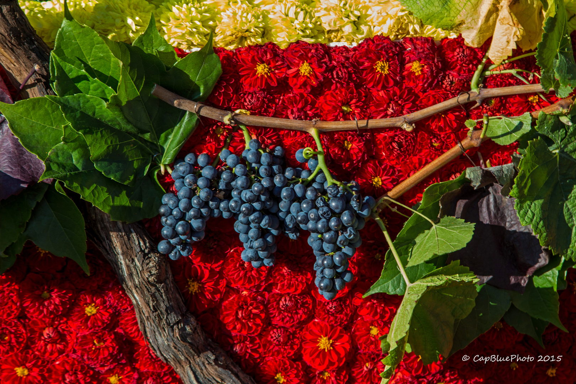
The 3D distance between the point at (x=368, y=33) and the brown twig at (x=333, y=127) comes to 11.1 cm.
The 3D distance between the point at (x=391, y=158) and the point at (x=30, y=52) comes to 37.5 cm.
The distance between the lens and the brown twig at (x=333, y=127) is 49.3 cm.
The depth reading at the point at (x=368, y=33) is 51.3 cm.
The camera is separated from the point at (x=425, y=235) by 49.1 cm.
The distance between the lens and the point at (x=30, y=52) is 47.4 cm.
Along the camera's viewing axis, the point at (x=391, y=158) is 51.3 cm out.
